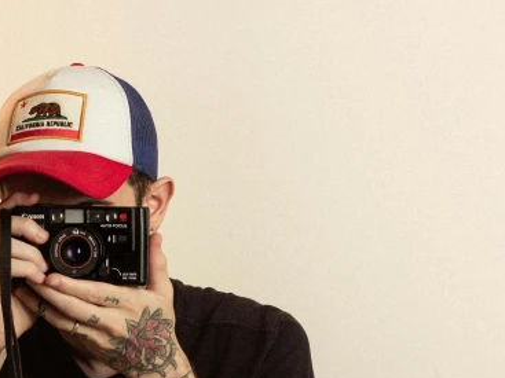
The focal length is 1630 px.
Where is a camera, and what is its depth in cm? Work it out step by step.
Location: (94, 241)
Endpoints: (11, 215), (146, 256)
Apparent size = √((146 - 11)² + (256 - 215)²) = 141 px
Actual size ≈ 14.1 cm
Depth = focal length × actual size / apparent size = 1630 × 14.1 / 141 = 163.0 cm
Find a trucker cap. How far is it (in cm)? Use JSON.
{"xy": [73, 132], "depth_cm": 171.7}
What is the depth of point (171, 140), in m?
2.090
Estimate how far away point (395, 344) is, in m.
2.082
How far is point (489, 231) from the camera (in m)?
2.058
